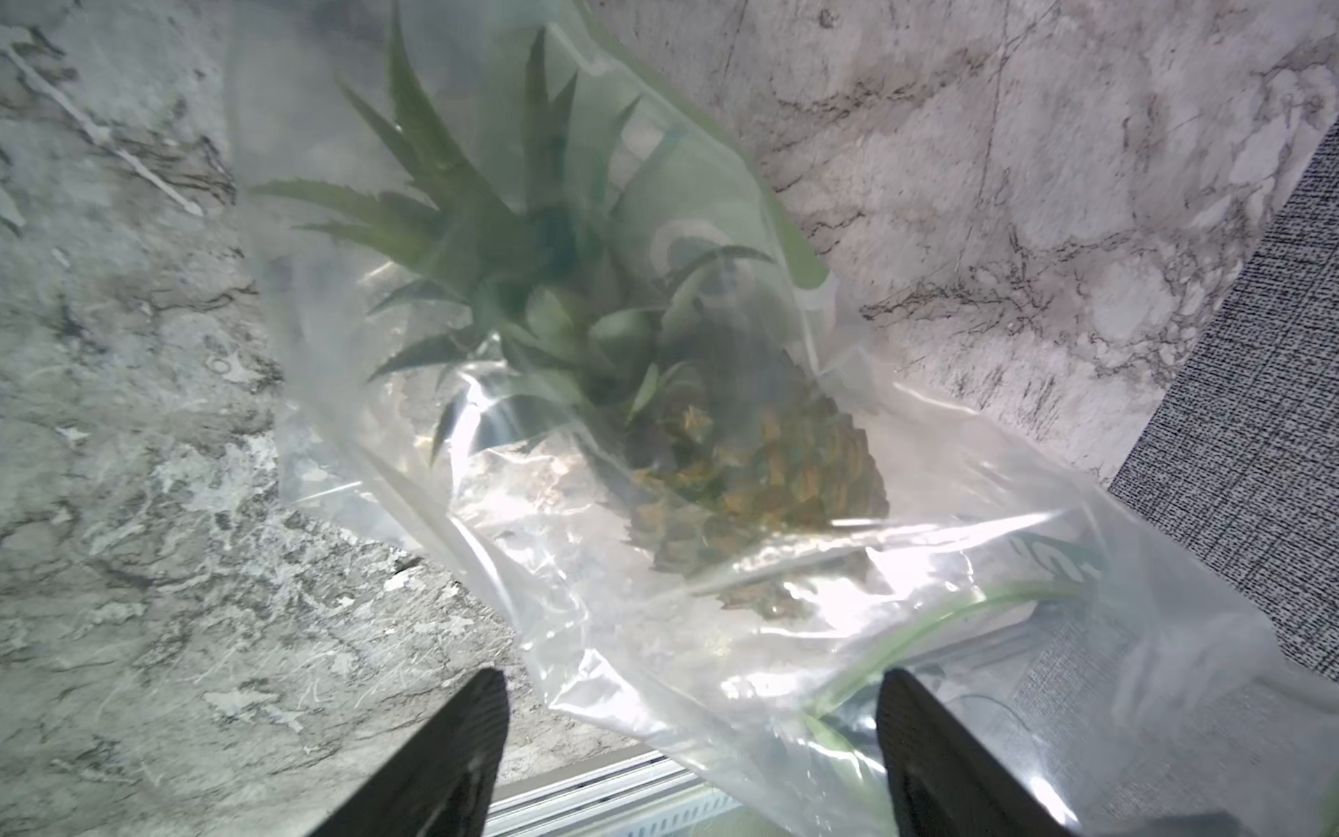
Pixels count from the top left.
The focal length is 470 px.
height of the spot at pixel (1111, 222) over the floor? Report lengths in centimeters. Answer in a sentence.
Relative to the floor, the height of the spot at pixel (1111, 222) is 0.0 centimeters.
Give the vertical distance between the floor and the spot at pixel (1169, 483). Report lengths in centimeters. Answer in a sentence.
Measured up from the floor, the spot at pixel (1169, 483) is at 1.9 centimeters.
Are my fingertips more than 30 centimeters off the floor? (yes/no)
no
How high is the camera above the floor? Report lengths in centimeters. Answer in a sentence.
The lens's height over the floor is 19.2 centimeters.
